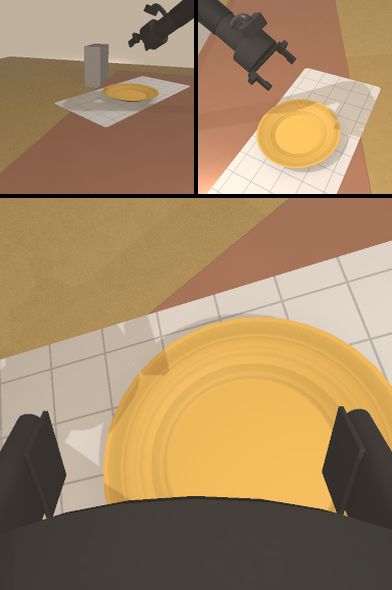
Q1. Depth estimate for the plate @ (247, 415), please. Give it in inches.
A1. I'd say 11.6 inches.

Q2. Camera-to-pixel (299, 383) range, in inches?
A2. Its depth is about 11.4 inches.

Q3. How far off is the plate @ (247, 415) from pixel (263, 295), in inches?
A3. Close to 4.1 inches.

